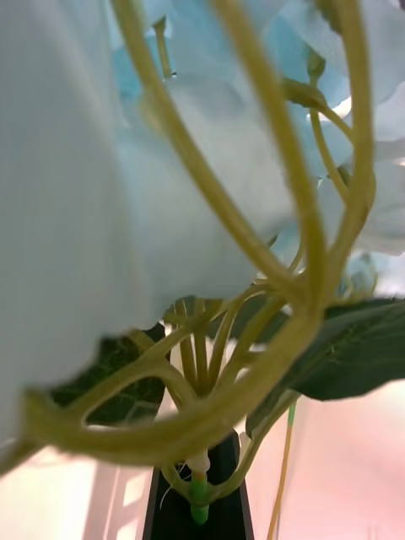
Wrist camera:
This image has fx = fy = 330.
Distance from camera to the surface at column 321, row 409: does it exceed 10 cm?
yes

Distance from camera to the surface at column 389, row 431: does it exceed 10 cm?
yes

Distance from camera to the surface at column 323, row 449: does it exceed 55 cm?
no

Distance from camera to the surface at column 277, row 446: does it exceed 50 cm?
no

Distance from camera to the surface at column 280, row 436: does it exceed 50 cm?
no

